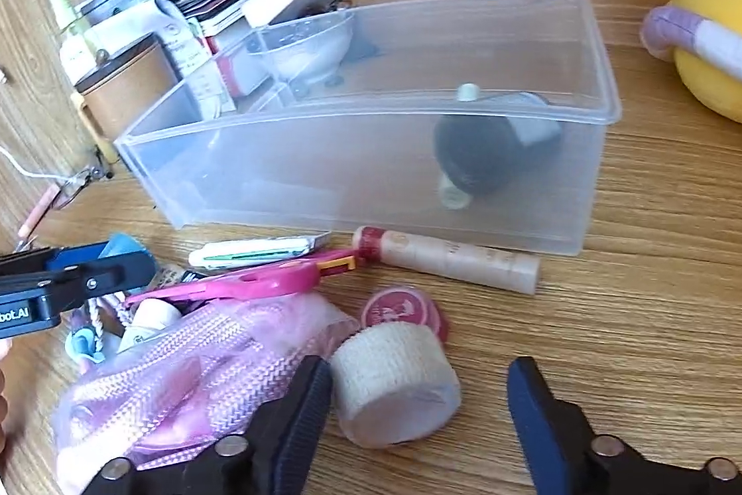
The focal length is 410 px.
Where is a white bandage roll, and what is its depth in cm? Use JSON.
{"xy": [394, 390], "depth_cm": 10.6}
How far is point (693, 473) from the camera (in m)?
0.065
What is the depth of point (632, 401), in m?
0.124
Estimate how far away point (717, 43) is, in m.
0.146
